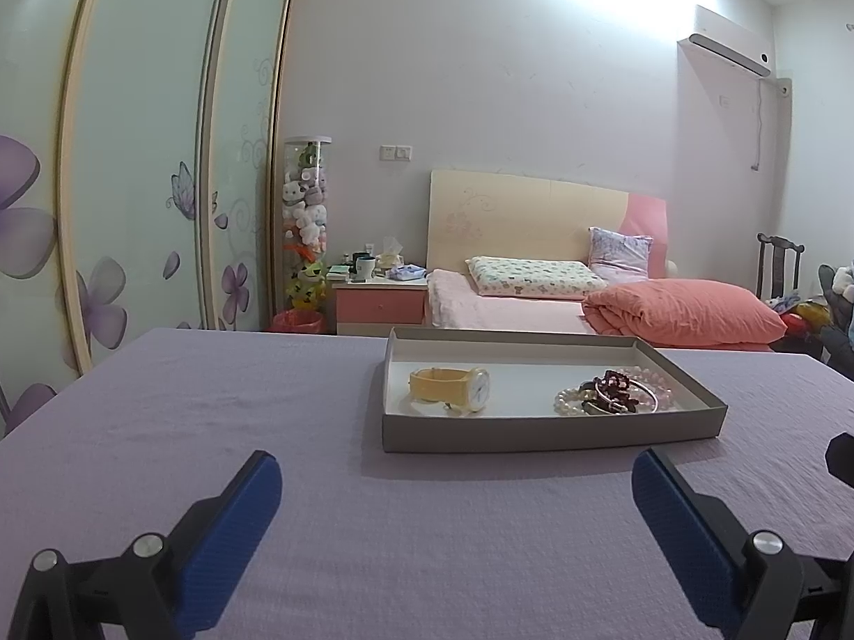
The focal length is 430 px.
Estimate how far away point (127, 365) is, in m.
0.41
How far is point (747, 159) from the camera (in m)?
2.41
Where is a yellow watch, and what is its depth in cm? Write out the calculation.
Position in the image: (465, 389)
Opposite edges: (409, 389), (489, 389)
Span in pixels = 489 - 409 = 80 px
Actual span ≈ 7.4 cm
Depth = focal length · actual span / span in pixels = 430 · 7.4 / 80 = 39.8 cm
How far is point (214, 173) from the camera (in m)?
1.36
